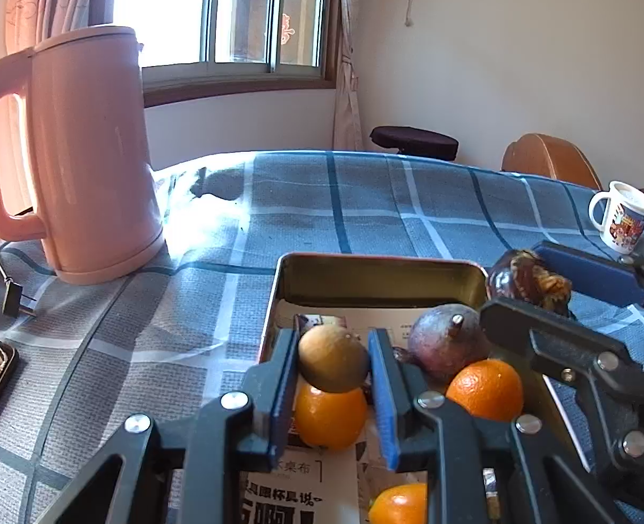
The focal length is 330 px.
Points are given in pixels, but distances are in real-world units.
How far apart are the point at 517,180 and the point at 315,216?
0.33 meters

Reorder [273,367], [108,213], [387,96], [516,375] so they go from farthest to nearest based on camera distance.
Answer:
[387,96] → [108,213] → [516,375] → [273,367]

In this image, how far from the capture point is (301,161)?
1.333ft

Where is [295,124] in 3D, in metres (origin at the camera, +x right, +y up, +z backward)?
(-0.167, 0.853, -1.895)

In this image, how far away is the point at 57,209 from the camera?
0.22 m

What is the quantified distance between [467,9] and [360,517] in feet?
9.03

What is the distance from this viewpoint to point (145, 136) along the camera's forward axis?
278mm

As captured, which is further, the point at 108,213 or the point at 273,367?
the point at 108,213

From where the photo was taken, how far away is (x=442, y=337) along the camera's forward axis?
0.17 meters

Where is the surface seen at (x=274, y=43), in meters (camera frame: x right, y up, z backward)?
(-0.276, 1.218, -1.513)

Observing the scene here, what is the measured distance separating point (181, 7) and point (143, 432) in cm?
149.5

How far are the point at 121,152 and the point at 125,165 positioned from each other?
13 millimetres

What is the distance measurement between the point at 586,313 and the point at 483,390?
22.1 centimetres

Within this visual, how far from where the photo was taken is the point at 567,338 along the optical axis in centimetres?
7.6

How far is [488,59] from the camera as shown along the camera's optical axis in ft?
6.01

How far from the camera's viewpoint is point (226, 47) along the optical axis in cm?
128.4

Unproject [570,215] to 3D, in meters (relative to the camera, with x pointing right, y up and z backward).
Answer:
(0.414, 0.076, -0.424)

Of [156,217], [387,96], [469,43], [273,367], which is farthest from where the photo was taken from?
[387,96]

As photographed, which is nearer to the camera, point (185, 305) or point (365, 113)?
point (185, 305)

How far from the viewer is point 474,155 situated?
7.356 feet

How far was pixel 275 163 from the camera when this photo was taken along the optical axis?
39.7 cm

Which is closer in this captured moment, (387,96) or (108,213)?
(108,213)

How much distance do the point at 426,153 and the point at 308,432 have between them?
6.781ft
